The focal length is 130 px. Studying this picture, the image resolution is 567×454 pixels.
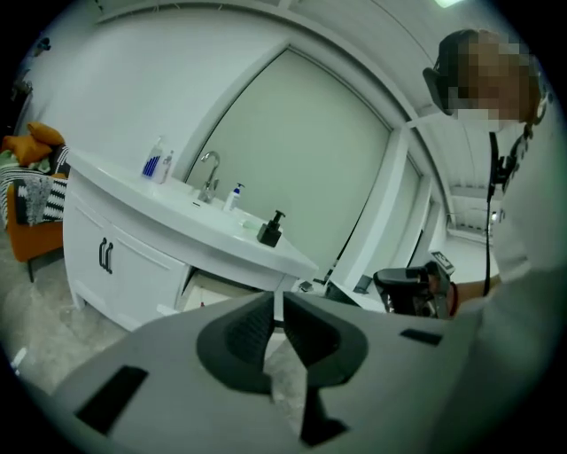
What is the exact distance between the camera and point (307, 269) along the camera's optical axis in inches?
14.72

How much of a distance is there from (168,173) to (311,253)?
1.24 metres

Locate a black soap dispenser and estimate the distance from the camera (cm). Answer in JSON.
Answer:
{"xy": [270, 231], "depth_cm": 48.5}

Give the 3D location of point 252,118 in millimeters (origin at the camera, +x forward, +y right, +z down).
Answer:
(841, -224, -818)

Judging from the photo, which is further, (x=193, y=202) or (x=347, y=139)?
(x=347, y=139)

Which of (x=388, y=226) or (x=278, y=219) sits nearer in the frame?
(x=278, y=219)

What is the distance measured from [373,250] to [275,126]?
1.44 meters

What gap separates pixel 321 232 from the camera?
3.969 ft

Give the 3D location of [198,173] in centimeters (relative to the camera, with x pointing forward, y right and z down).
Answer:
(82.3, -59.1, -37.6)

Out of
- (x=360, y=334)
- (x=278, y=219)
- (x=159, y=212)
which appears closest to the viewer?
(x=360, y=334)

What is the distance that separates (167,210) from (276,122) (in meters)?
1.03

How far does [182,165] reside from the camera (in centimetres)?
69.4

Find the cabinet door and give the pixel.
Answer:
(104, 256)

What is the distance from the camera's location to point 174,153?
0.56m

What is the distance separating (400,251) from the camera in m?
1.54

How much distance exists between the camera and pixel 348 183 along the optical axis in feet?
3.89

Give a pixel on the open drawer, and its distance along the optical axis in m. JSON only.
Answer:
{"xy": [211, 293], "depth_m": 0.421}

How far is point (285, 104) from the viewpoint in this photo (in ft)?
2.87

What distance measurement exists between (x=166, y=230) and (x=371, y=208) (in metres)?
1.54

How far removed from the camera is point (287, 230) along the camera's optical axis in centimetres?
110.8

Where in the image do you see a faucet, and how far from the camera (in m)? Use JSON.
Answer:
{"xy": [207, 191], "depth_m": 0.639}
